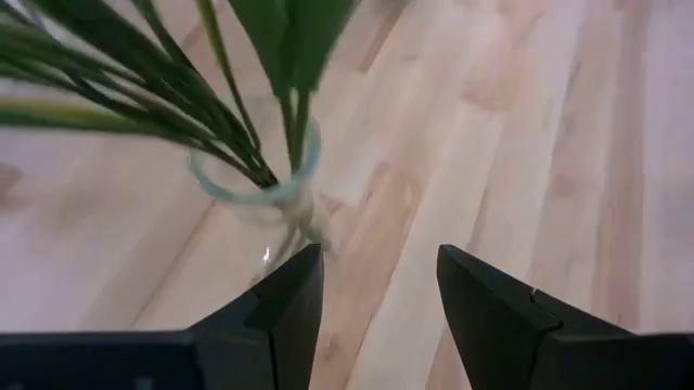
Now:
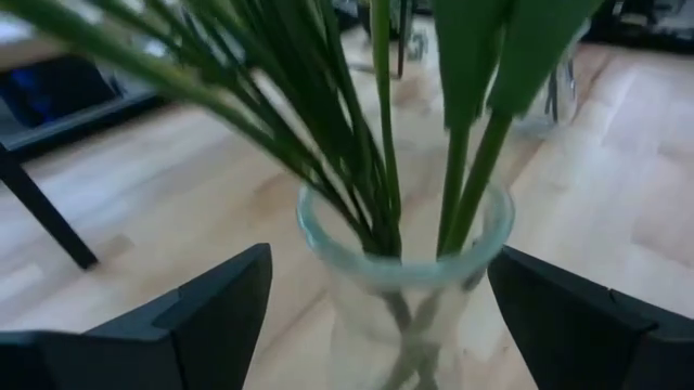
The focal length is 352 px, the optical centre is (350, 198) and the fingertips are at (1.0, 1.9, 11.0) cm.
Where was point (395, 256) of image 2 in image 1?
[275, 184]
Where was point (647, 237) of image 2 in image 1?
[470, 93]
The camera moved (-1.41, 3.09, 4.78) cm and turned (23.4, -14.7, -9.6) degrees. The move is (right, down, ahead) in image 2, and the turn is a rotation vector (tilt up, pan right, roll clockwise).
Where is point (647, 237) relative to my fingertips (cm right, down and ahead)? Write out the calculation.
Match in image 1: (470, 93)
Lens distortion: small
Corrected for the turn = (470, 93) rotated by (-23.4, 14.7, 9.6) degrees = (584, 268)
Disparity in x = 584 - 647 = -63 px
Pixels from centre = 584 - 350 = 234 px
Depth = (focal length × move right - pixels from centre × move ahead) / disparity = (352 × (-1.41) - 234 × 4.78) / (-63) = (-496.32 - 1118.52) / (-63) = -1614.84 / (-63) = 25.6 cm
Right of the camera ≈ 22.0 cm
Down from the camera ≈ 2.9 cm
From the fingertips = (right, down, depth) - fingertips = (22.0, 2.9, 25.6) - (1.0, 1.9, 11.0) = (21.0, 1.0, 14.6) cm
Between the fingers? no
